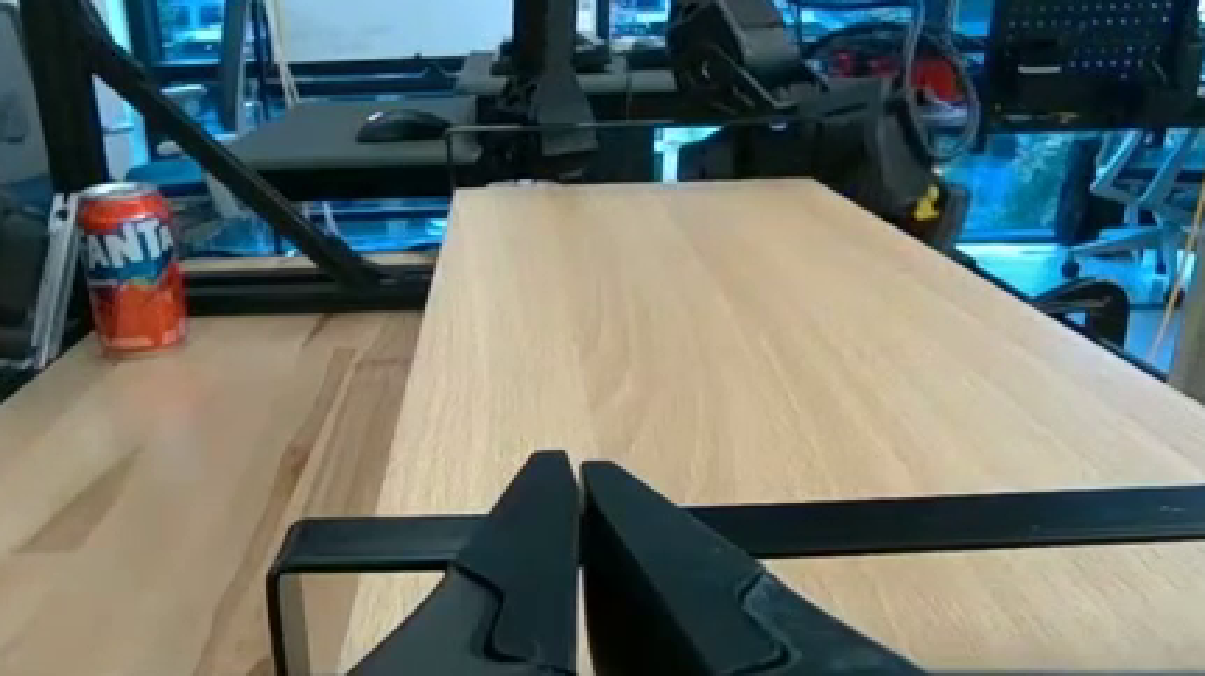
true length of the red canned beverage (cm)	13
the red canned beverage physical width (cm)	7
